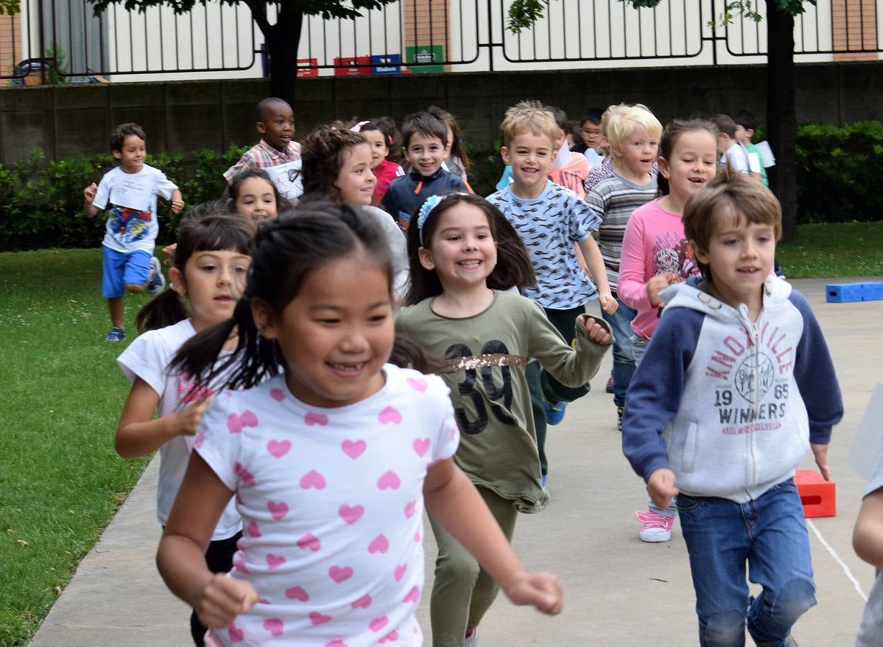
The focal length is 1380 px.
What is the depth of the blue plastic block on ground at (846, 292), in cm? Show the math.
Edge pixels: (825, 294), (861, 292)
Actual size ≈ 30.5 cm
Size in pixels = √((861 - 825)² + (294 - 292)²) = 36 px
Distance from the camera = focal length × actual size / size in pixels = 1380 × 30.5 / 36 = 1169.2 cm
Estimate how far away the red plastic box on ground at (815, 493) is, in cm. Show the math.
Edge pixels: (813, 470), (813, 518)
Actual size ≈ 19.8 cm
Size in pixels = 518 - 470 = 48 px
Distance from the camera = focal length × actual size / size in pixels = 1380 × 19.8 / 48 = 569.2 cm
